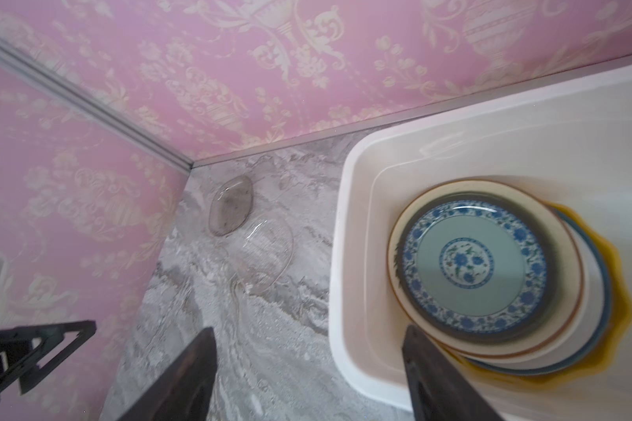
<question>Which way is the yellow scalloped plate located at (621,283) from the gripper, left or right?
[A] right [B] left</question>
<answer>A</answer>
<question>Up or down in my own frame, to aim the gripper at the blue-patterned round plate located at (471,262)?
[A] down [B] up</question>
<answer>A</answer>
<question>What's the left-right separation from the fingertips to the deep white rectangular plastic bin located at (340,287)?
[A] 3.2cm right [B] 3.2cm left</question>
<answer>A</answer>
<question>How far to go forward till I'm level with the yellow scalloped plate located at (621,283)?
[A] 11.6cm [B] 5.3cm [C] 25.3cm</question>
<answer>A</answer>
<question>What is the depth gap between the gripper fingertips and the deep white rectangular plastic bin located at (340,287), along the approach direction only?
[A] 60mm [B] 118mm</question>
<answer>B</answer>
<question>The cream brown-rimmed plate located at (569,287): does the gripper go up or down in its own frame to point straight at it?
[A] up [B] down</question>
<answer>B</answer>
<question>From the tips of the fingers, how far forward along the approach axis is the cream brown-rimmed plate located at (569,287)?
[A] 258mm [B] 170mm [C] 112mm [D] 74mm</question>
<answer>C</answer>
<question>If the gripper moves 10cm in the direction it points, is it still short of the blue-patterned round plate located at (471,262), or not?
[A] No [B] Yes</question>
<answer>B</answer>
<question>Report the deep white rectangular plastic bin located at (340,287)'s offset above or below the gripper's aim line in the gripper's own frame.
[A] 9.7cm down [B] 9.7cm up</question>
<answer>A</answer>
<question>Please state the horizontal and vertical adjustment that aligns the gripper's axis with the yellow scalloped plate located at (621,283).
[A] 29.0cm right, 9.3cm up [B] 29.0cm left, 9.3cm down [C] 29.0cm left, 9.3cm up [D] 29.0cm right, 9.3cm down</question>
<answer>D</answer>
